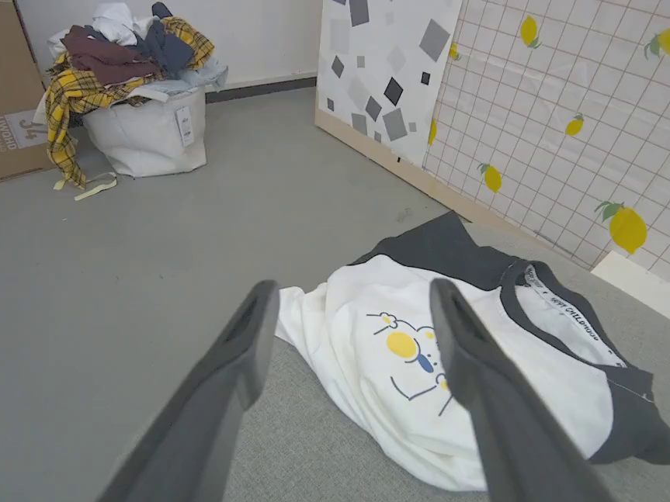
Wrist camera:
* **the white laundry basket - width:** 201 mm
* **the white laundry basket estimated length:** 296 mm
